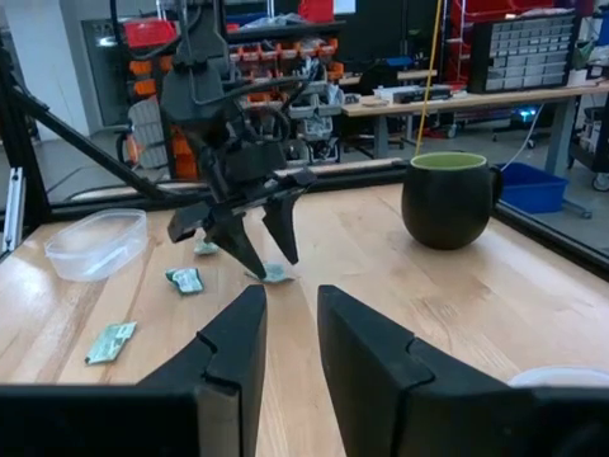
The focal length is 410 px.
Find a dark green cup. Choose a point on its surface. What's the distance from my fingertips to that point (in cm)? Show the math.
Where the fingertips would meet: pixel (288, 301), depth ≈ 10.9 cm
Dark green cup: pixel (454, 184), depth ≈ 46.3 cm
Forward = object depth - fingertip depth = 46.3 - 10.9 = 35.4 cm
Right of the fingertips ≈ 22.2 cm
Down from the fingertips ≈ -7.1 cm
Distance = √(forward² + right² + down²) = √(35.4² + 22.2² + (-7.1)²) = 42.4 cm
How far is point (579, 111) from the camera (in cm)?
301.2
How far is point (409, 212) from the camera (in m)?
0.510
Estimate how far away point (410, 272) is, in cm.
46.6
